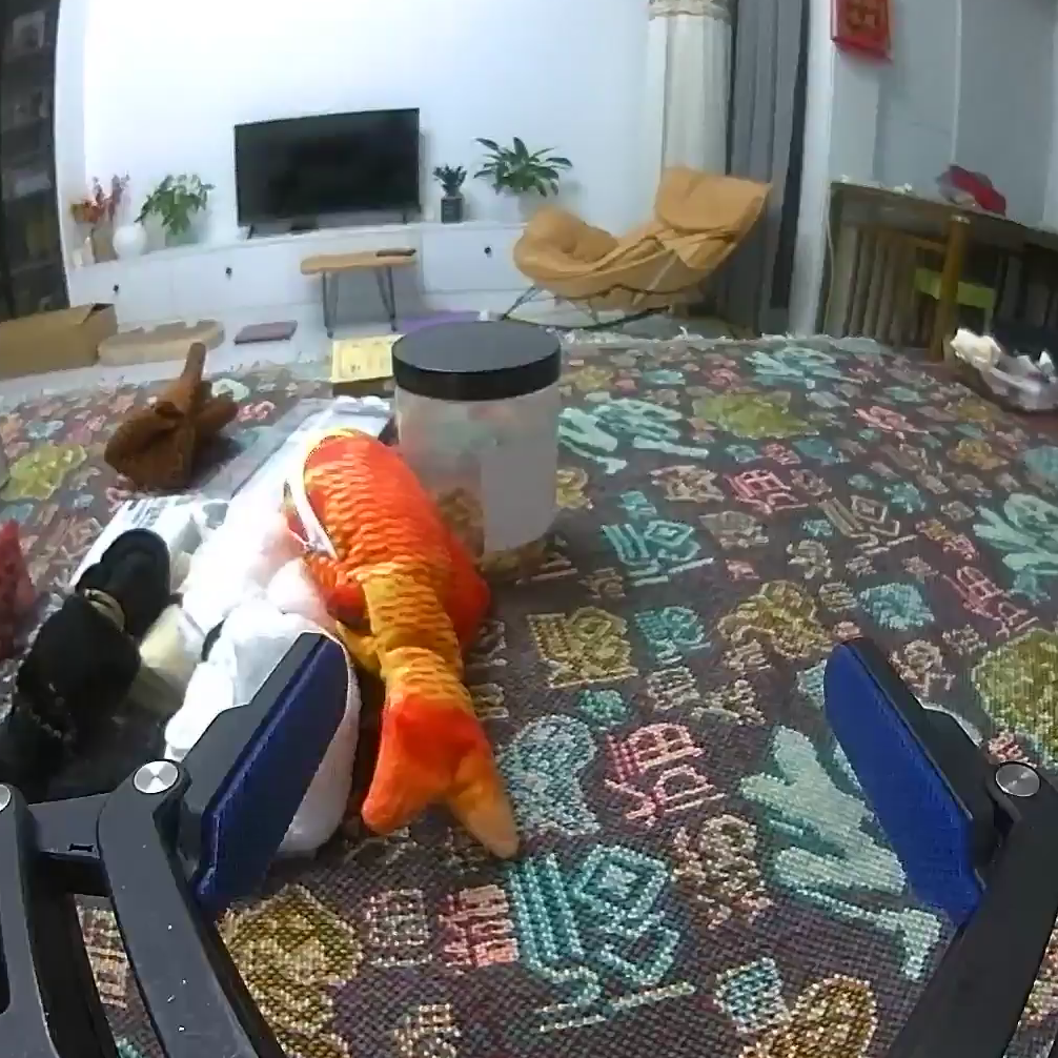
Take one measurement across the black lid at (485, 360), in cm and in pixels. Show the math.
Physical size ~ 7.9 cm
Edge pixels: (392, 363), (560, 358)
Size in pixels = sqrt((560 - 392)**2 + (363 - 358)**2) = 168 px
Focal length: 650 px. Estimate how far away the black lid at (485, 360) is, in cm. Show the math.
Depth = focal length * physical size / size in pixels = 650 * 7.9 / 168 = 30.6 cm
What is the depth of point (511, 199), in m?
2.81
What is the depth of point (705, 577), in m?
0.34
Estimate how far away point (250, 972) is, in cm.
13.7
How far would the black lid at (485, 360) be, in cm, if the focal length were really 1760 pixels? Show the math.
Depth = focal length * physical size / size in pixels = 1760 * 7.9 / 168 = 82.8 cm
